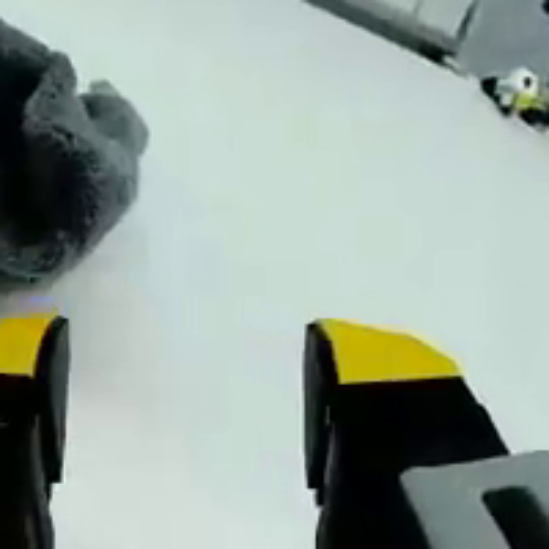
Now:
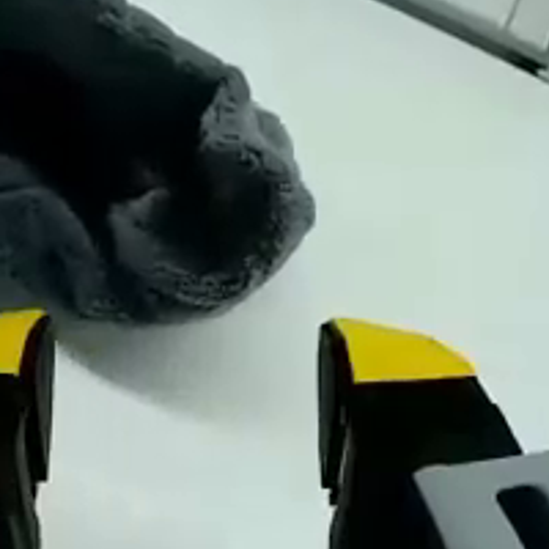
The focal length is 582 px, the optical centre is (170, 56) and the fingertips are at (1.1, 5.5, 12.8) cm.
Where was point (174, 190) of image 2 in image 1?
[0, 170]
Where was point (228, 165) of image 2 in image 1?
[44, 146]
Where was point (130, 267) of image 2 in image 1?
out of view
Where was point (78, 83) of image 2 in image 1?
out of view
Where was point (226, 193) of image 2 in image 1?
[45, 173]
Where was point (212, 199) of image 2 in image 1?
[32, 178]
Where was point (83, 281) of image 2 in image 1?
out of view
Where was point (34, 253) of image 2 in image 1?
out of view
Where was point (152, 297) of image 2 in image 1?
out of view
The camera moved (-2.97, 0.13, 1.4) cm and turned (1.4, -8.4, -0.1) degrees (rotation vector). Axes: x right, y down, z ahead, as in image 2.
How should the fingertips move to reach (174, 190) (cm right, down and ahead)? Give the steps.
Match in image 1: (0, 170)
Lens distortion: too large to triangulate
Depth ~ 17.5 cm
Right of the camera = (x - centre x) * depth / focal length = (174 - 170) * 17.5 / 582 = 0.1 cm
Down from the camera = (y - centre y) * depth / focal length = (190 - 56) * 17.5 / 582 = 4.0 cm
Offset = (right, down, depth) - fingertips = (0.1, 4.0, 17.5) - (1.1, 5.5, 12.8) = (-1.0, -1.5, 4.7) cm
Between the fingers? no
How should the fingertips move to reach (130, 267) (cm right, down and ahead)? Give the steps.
Match in image 1: out of view, so can't triangulate
Depth ~ 16.3 cm
Right of the camera ~ -1.2 cm
Down from the camera ~ 6.2 cm
Offset = (right, down, depth) - fingertips = (-1.2, 6.2, 16.3) - (1.1, 5.5, 12.8) = (-2.3, 0.7, 3.5) cm
Between the fingers? no
